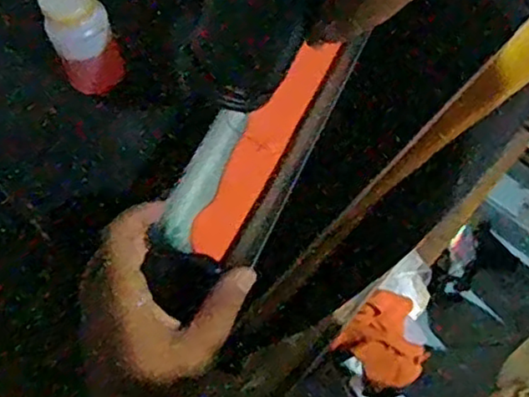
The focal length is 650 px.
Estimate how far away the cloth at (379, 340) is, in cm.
97.0
